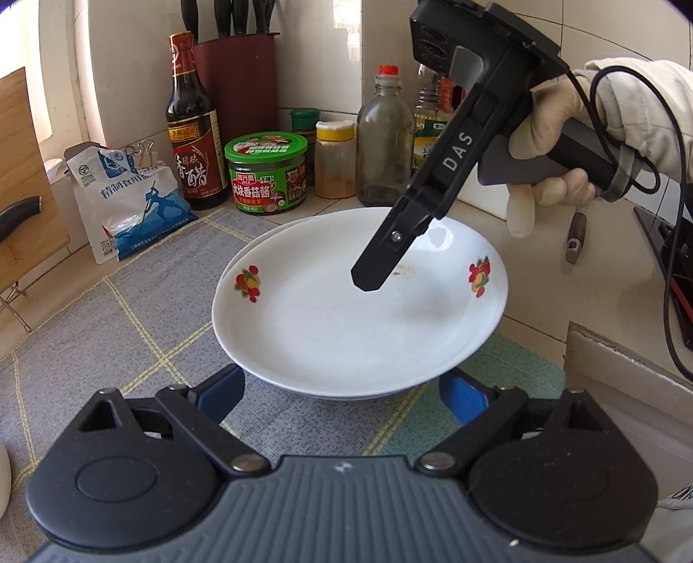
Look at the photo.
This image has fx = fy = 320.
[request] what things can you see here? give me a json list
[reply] ["white plate with fruit designs", "black gripper", "black handheld device marked das", "gloved hand", "dark sauce bottle", "green tin", "jar with yellow lid", "clear bottle with red cap", "white and blue bag", "knife block with knives", "wooden board", "grey cloth with yellow lines", "black cable"]
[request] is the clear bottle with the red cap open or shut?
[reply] shut, the cap is on
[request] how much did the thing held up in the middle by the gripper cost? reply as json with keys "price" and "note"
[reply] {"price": null, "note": "can't tell the price from a photo"}
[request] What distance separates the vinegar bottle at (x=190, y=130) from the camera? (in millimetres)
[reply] 327
